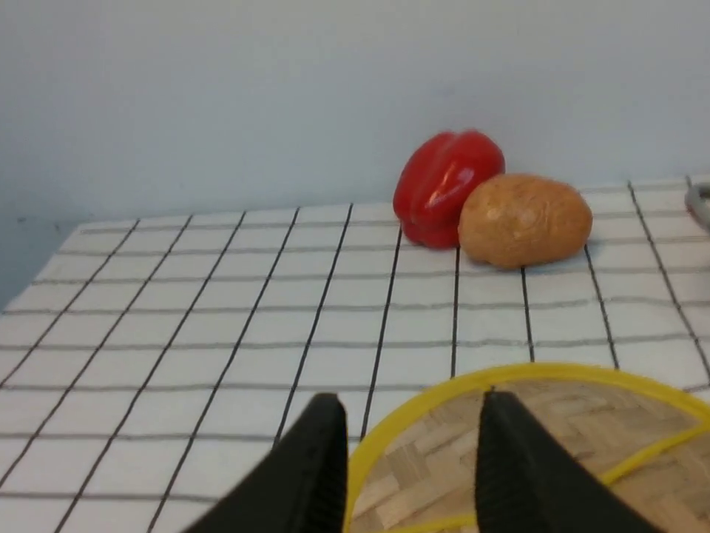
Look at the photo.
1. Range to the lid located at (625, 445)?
Approx. 29.3 cm
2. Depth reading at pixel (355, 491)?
Approx. 30.1 cm
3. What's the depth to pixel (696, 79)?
Approx. 49.5 cm
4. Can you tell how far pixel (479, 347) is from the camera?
Approx. 38.9 cm
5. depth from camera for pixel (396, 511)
Approx. 28.6 cm
